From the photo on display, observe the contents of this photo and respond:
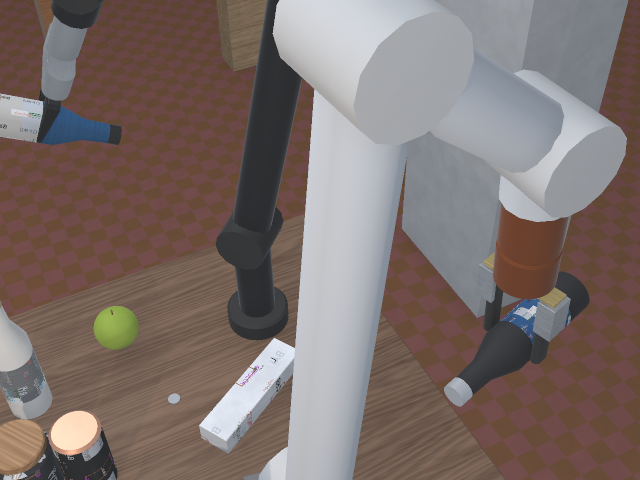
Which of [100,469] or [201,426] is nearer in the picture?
[100,469]

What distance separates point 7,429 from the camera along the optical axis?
108.1 centimetres

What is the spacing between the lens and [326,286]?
726mm

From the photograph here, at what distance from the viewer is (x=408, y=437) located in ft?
3.880

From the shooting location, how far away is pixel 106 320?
1.267 m

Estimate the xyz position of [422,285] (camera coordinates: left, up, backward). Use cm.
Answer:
(-30.2, -13.4, -244.9)

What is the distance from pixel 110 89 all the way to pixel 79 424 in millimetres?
2348

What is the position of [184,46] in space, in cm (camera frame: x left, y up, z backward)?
(55.8, 79.7, -342.4)

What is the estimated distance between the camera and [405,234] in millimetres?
2605

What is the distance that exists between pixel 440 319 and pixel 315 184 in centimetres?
174.0

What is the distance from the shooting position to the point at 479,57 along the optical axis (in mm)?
662

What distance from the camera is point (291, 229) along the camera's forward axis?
1.495 m

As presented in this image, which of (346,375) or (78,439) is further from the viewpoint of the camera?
(78,439)

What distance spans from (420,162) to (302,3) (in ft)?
5.852

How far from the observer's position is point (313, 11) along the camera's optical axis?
586 mm

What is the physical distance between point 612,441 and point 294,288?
1.103 metres

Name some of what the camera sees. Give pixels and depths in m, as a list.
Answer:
- box [249, 396]: 1.197 m
- can [82, 447]: 1.040 m

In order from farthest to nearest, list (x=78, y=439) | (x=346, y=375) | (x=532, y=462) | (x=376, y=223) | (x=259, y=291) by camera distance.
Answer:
(x=532, y=462) → (x=259, y=291) → (x=78, y=439) → (x=346, y=375) → (x=376, y=223)
